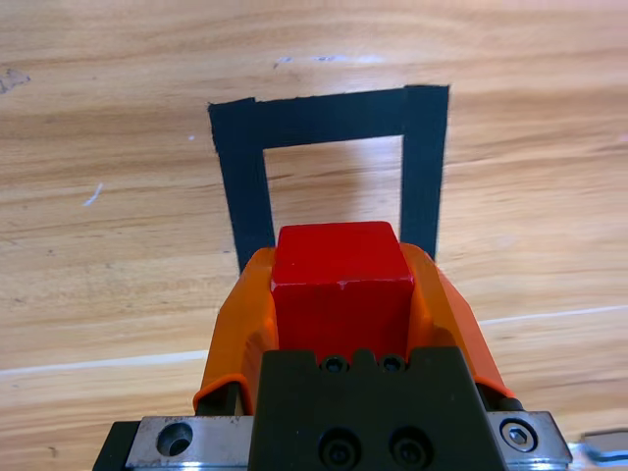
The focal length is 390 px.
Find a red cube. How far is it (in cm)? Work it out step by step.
Position in the image: (341, 280)
Endpoints: (272, 293), (413, 288)
Span in the image = √((413 - 272)² + (293 - 288)²) = 141 px
Physical span ≈ 3.9 cm
Distance = focal length × physical span / span in the image = 390 × 3.9 / 141 = 10.8 cm
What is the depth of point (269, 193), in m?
0.18
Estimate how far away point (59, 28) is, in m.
0.14
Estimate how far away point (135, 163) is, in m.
0.17
